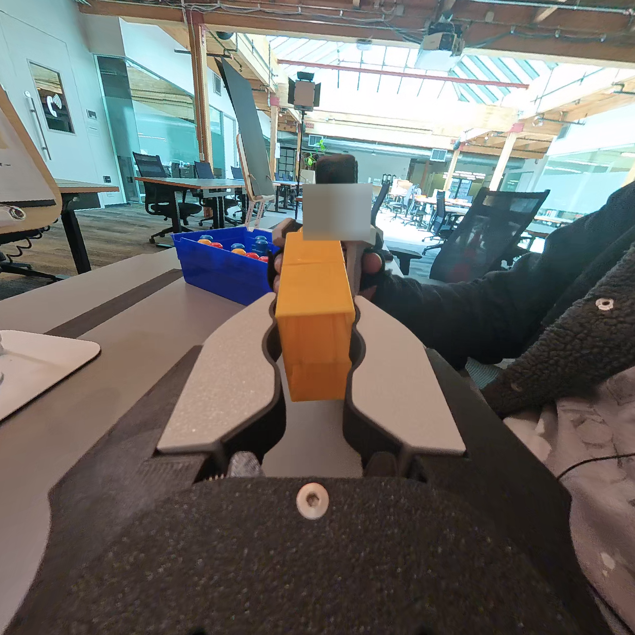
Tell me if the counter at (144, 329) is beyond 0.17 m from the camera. yes
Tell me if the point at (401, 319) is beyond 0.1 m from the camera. yes
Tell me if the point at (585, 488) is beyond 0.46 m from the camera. no
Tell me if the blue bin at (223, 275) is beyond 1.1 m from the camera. no
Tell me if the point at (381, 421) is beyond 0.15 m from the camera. no
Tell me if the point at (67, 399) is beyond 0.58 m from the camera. no
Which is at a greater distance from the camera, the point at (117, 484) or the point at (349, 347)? That's the point at (349, 347).
